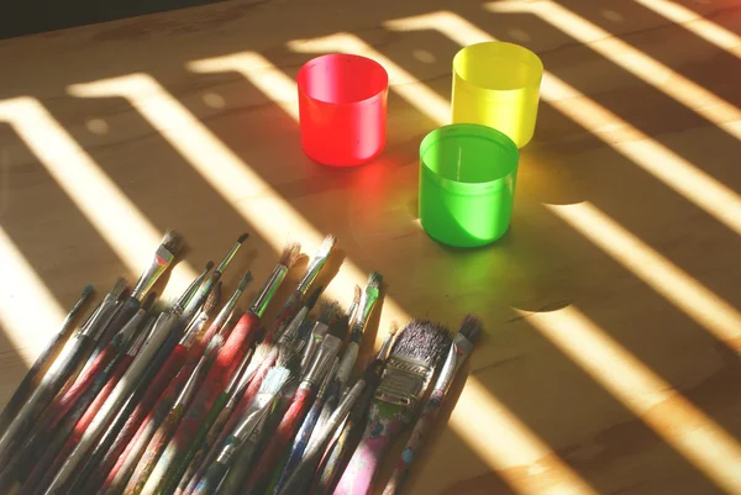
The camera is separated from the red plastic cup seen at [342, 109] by 100.4 cm.
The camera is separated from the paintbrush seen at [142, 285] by 94.5 cm.
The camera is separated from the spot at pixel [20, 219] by 100.4 cm.
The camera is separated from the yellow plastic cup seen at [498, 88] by 111.9 cm.
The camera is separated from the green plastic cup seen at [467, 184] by 94.1 cm.
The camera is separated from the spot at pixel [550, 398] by 89.0 cm.
